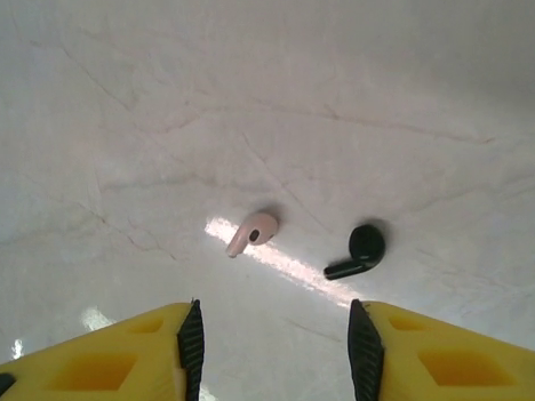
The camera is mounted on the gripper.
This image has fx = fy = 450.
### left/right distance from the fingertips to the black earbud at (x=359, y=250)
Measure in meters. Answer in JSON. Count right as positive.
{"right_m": 0.036}

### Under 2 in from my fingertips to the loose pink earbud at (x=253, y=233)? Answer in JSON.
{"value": false}

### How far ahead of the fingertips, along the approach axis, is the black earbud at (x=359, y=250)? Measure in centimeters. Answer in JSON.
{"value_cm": 8.0}

